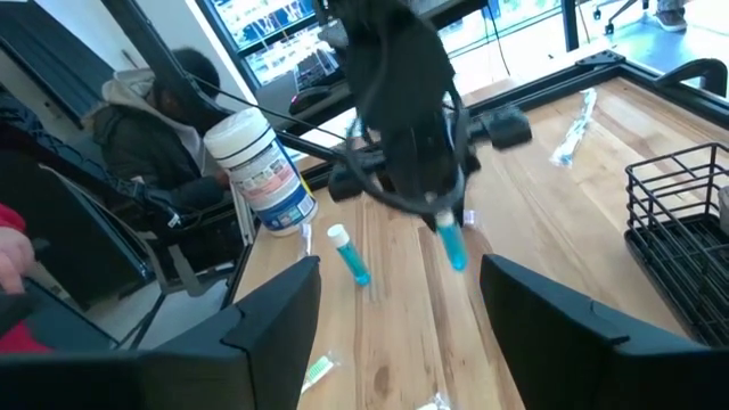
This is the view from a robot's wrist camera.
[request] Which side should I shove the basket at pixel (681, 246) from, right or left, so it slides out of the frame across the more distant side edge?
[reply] Right
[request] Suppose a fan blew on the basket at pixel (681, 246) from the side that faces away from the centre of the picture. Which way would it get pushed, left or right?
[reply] Left
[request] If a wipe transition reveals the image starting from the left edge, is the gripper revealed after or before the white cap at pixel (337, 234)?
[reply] After
